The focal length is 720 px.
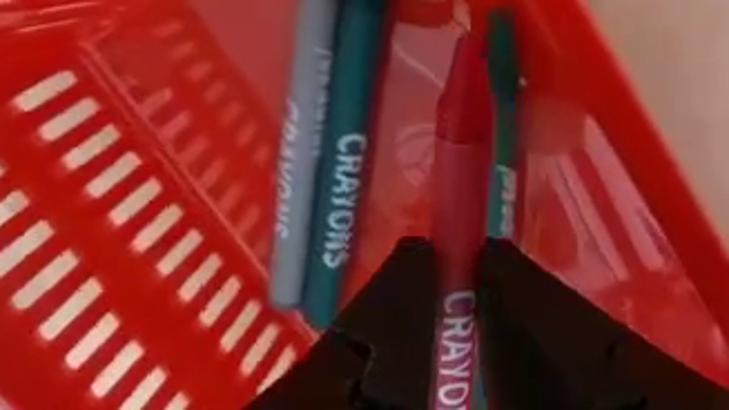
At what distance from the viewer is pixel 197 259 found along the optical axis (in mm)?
154

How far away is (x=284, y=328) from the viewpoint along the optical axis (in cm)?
16.4

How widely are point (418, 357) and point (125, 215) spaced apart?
9.2cm

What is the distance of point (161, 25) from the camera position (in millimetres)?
140

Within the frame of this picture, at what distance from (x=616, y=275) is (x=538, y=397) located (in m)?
0.067

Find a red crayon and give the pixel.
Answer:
(453, 304)

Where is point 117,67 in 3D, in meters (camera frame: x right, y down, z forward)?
(-0.050, -0.028, 0.147)

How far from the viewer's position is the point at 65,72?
145 mm

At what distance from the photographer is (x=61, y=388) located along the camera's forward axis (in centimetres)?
12.8

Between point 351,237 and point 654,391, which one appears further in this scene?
point 351,237

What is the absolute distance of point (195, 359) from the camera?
147mm

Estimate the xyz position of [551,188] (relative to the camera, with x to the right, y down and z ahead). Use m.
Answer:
(0.034, -0.003, 0.132)

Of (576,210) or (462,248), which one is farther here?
(576,210)

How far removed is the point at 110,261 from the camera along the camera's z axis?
0.140 m

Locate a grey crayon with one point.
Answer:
(310, 103)

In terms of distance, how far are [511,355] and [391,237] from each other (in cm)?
6.5

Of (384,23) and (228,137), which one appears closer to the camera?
(384,23)

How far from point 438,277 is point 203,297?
75 millimetres

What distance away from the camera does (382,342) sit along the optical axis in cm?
7.3
